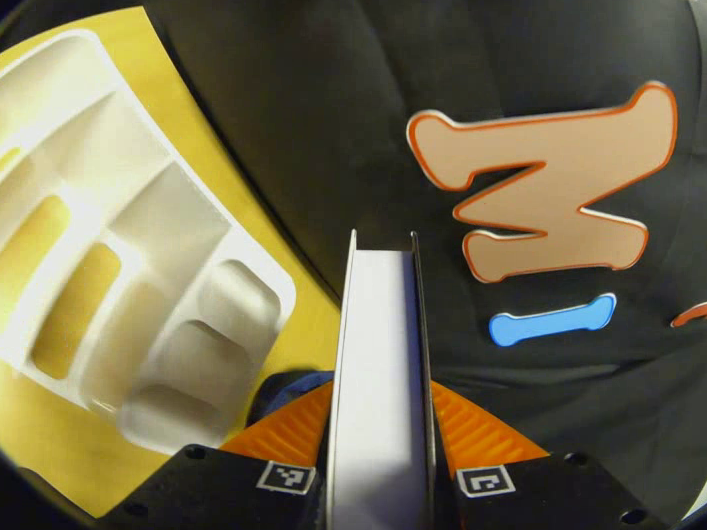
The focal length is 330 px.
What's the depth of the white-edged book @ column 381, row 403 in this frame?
Around 11.0 cm.

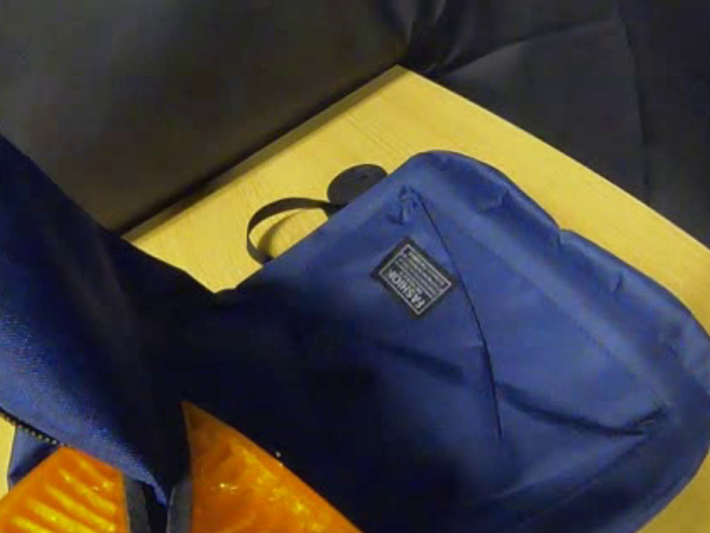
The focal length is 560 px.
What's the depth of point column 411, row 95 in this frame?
Around 63.2 cm.

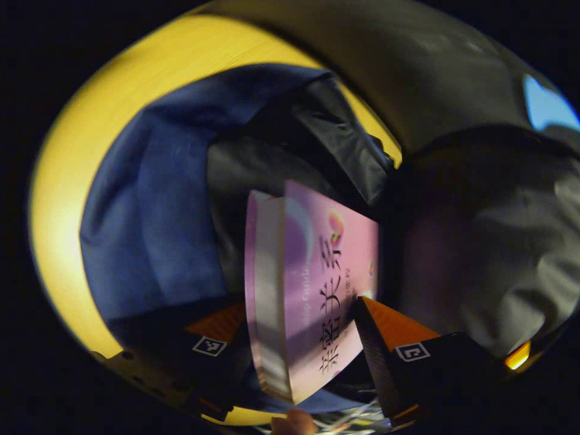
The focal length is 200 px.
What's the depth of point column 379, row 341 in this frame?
Around 6.9 cm.

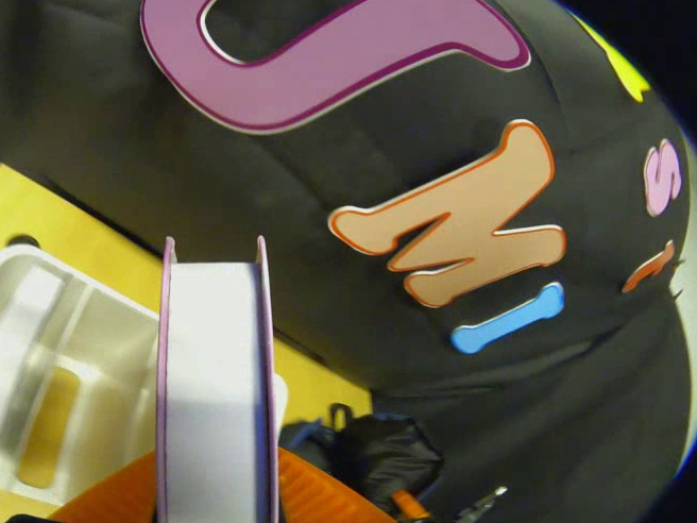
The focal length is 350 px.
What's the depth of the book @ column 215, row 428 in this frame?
Around 8.5 cm.

